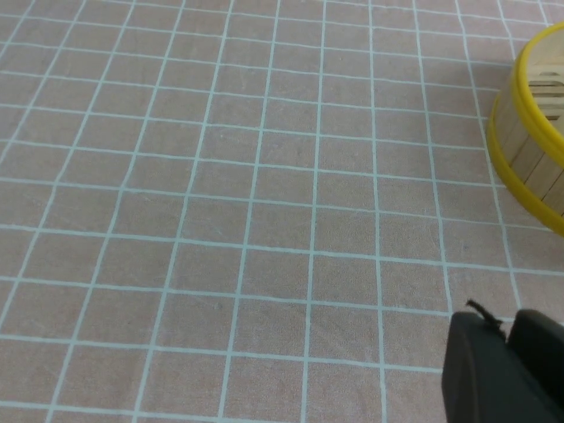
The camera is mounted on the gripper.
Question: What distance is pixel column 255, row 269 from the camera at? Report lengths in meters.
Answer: Close to 0.365 m.

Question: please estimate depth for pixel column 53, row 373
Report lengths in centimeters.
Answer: 31.6 cm or so.

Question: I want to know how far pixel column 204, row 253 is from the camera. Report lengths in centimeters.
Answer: About 37.0 cm from the camera.

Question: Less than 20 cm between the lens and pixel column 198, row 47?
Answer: No

